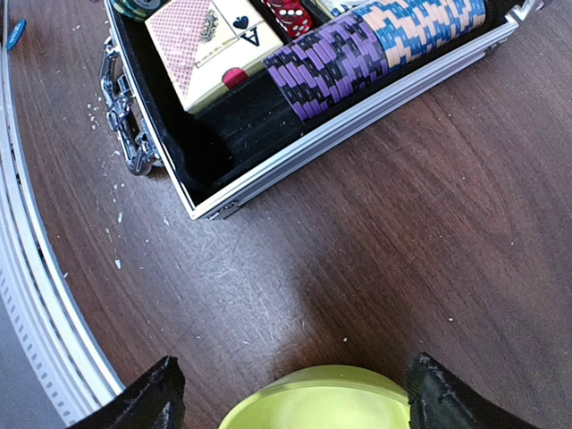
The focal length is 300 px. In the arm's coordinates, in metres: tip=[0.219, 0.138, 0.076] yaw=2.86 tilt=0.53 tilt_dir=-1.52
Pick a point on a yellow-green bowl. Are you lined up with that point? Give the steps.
Yellow-green bowl: pixel (332, 397)
Going straight down, the gripper lands at: (318, 321)
Error right in the image ≈ 0.009 m
Error up in the image ≈ -0.047 m
Image right, in the arm's axes = (cos(yaw), sin(yaw)) = (cos(2.86), sin(2.86)) = (-0.961, 0.278)
Image up, in the arm's axes = (-sin(yaw), cos(yaw)) = (-0.278, -0.961)
Move = error right × image right + error up × image up = 0.009 × (-0.961, 0.278) + (-0.047) × (-0.278, -0.961) = (0.004, 0.048) m
New position = tip + move = (0.219, 0.138) + (0.004, 0.048) = (0.223, 0.186) m
Length of the move = √(0.004² + 0.048²) = 0.048 m
Lined up (within 0.02 m)? 0.048 ≥ 0.02, so no
